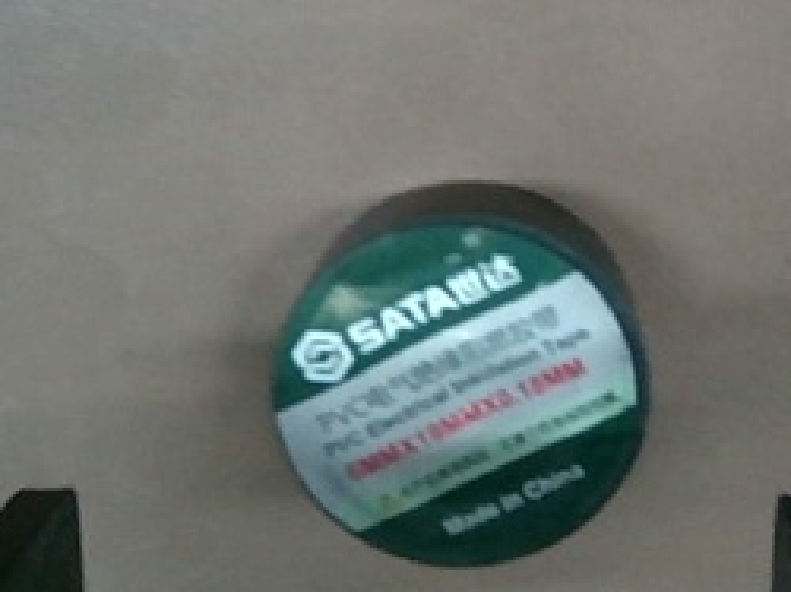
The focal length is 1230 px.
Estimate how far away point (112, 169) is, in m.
0.183
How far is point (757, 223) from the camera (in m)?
0.182
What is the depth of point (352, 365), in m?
0.165
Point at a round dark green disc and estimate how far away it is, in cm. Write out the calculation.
Pixel: (454, 362)
Endpoints: (273, 375), (647, 375)
Span in the image = 647 - 273 = 374 px
Actual span ≈ 5.0 cm
Depth = focal length * actual span / span in the image = 1230 * 5.0 / 374 = 16.4 cm
